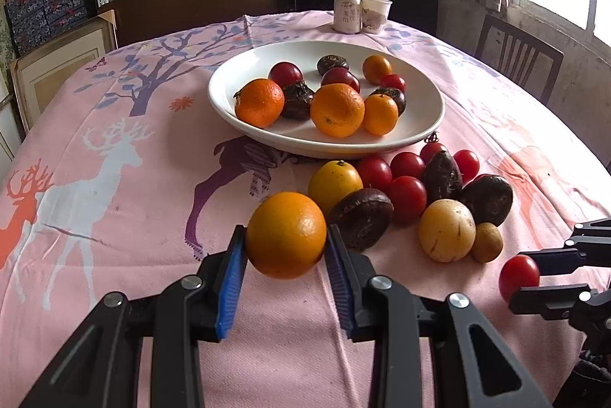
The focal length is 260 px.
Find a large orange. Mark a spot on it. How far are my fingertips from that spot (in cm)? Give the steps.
Where the fingertips would meet: at (284, 237), depth ≈ 13.1 cm
Large orange: at (259, 103), depth ≈ 21.6 cm
Ahead = object depth - fingertip depth = 21.6 - 13.1 = 8.5 cm
Right of the fingertips ≈ -2.2 cm
Down from the fingertips ≈ -8.9 cm
Straight-line distance = √(ahead² + right² + down²) = √(8.5² + (-2.2)² + (-8.9)²) = 12.5 cm
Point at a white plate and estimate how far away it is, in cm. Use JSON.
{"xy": [299, 144], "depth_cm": 18.4}
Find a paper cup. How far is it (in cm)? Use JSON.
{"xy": [375, 8], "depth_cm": 48.8}
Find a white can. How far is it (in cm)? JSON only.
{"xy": [347, 6], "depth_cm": 48.8}
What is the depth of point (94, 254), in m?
0.152
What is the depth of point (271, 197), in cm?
11.9
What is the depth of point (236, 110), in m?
0.224
